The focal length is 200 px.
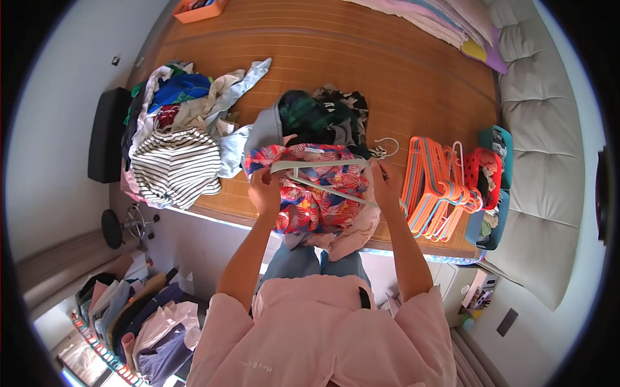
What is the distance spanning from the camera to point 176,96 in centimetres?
57.7

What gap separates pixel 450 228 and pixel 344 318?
66.3 centimetres

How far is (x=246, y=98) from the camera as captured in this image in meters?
0.708

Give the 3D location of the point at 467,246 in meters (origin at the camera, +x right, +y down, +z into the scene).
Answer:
(0.790, 0.255, 0.726)

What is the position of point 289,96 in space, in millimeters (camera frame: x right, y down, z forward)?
(-59, -298, 547)

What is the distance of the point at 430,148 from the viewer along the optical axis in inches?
25.82

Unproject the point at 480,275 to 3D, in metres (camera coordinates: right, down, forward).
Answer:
(0.975, 0.454, 0.738)

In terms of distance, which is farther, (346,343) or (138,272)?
(138,272)

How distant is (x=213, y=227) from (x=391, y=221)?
1265 millimetres

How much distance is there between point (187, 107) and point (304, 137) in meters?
0.518

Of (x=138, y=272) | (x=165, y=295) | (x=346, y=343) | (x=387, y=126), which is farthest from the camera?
(x=138, y=272)

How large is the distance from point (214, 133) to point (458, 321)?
1.774m

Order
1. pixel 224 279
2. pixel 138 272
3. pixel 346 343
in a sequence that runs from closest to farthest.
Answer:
1. pixel 346 343
2. pixel 224 279
3. pixel 138 272

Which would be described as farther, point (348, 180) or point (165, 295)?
point (165, 295)

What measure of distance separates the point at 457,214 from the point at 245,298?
0.790m

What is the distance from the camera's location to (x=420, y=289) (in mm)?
324

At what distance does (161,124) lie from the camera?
1.891 feet

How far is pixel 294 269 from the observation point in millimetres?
570

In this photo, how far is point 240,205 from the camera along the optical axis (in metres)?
0.770

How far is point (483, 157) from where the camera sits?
520mm

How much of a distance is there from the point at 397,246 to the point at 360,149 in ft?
1.366

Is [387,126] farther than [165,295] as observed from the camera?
No

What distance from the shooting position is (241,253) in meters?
0.368
